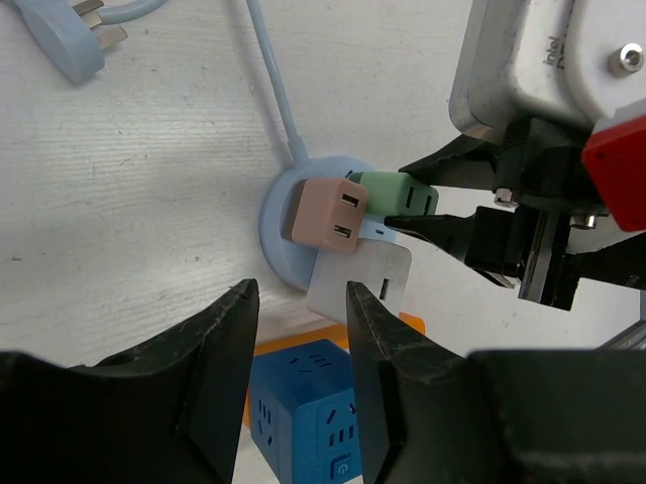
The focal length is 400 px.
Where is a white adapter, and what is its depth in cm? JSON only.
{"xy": [380, 262], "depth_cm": 22.6}
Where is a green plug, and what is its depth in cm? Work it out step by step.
Position in the image: (396, 194)
Edges: (394, 172), (394, 215)
Size in the image = 215 - 172 = 43 px
Physical size ≈ 2.5 cm
Depth = focal length * physical size / size in the image = 400 * 2.5 / 43 = 23.3 cm
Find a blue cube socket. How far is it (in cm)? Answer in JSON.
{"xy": [304, 413], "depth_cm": 19.7}
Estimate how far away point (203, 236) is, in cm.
25.8
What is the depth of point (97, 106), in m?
0.221
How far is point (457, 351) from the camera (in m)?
0.400
